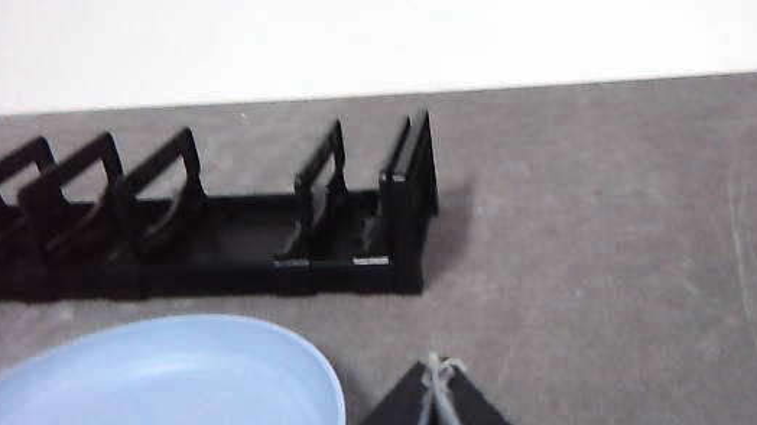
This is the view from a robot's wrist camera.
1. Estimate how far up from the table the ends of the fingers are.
The tips are 13.6 cm up.
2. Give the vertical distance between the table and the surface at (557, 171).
It's 0.0 cm up.
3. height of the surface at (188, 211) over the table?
It's 1.6 cm up.
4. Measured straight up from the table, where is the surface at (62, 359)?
It's 2.3 cm up.
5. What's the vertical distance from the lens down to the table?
It's 22.6 cm up.
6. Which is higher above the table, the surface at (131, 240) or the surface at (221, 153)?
It's the surface at (131, 240).
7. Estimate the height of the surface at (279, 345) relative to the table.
Its height is 1.9 cm.
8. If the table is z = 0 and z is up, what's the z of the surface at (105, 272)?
Its height is 2.0 cm.
